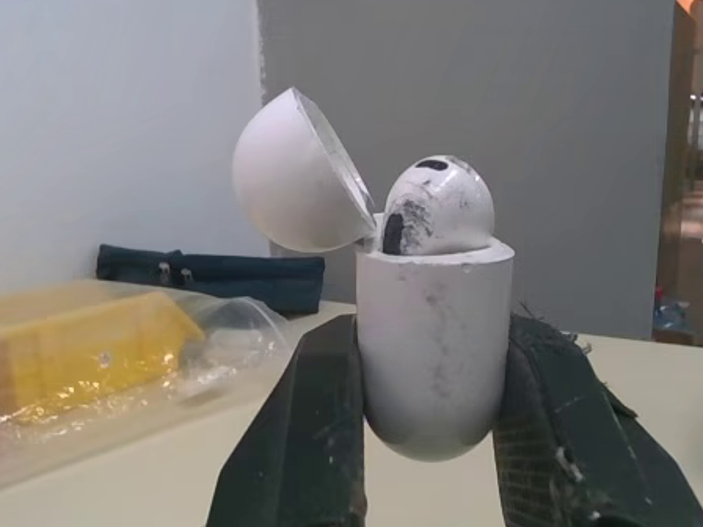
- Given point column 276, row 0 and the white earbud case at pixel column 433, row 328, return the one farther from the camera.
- Point column 276, row 0.
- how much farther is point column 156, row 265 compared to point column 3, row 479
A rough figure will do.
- Approx. 32 centimetres.
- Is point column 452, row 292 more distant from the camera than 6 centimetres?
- Yes.
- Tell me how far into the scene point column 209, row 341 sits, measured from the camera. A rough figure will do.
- Approx. 53 centimetres.
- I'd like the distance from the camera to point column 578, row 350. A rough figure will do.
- Approx. 8 centimetres.
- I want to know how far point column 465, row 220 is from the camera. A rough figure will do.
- Approx. 8 centimetres.
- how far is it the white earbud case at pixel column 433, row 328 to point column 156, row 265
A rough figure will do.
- Approx. 65 centimetres.
